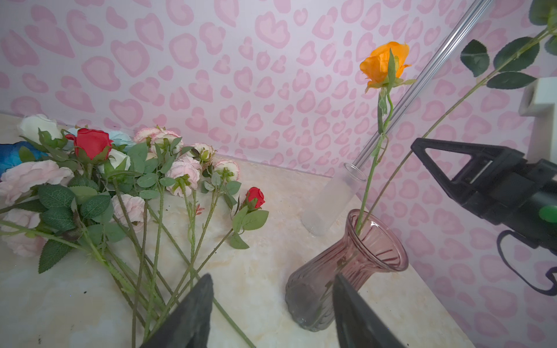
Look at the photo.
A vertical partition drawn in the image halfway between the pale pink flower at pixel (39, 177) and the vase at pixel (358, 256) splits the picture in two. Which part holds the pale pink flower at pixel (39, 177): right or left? Left.
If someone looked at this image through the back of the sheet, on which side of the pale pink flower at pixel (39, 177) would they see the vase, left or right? Left.
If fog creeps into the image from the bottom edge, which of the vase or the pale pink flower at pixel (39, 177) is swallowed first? The vase.
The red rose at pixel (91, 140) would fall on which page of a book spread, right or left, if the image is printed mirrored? Right.
